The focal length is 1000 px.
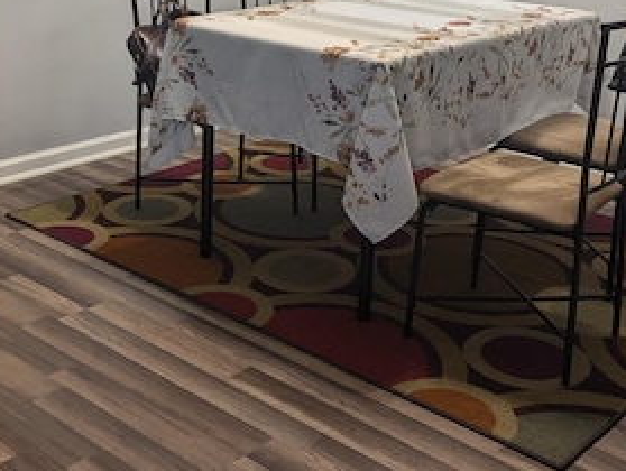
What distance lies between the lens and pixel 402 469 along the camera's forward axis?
2337 millimetres

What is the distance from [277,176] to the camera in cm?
413

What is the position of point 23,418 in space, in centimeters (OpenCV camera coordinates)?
(-70, 43, 245)

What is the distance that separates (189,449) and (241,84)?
3.55 ft

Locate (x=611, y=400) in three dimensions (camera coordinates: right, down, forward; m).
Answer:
(0.74, 0.40, 2.61)

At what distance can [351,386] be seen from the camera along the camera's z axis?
2.65 metres

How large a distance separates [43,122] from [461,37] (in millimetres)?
1959

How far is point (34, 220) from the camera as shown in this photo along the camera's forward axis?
11.8ft

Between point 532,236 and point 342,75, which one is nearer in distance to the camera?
point 342,75

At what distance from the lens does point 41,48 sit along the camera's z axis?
13.1 feet

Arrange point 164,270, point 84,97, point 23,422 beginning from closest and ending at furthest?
point 23,422, point 164,270, point 84,97

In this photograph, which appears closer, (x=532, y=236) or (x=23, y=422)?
(x=23, y=422)

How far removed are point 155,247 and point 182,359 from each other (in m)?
0.74

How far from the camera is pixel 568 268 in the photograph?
336 centimetres

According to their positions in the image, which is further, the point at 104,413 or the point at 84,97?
the point at 84,97

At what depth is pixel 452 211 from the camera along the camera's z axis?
12.6 feet

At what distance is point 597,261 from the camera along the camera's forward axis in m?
3.41

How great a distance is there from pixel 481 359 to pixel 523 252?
78 cm

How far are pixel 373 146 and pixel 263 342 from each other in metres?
0.65

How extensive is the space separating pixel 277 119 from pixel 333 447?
3.09 ft

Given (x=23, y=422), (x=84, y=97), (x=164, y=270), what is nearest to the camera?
(x=23, y=422)

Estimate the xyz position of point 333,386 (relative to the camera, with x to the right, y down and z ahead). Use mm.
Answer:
(50, 383, 2650)

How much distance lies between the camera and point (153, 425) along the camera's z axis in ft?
8.05
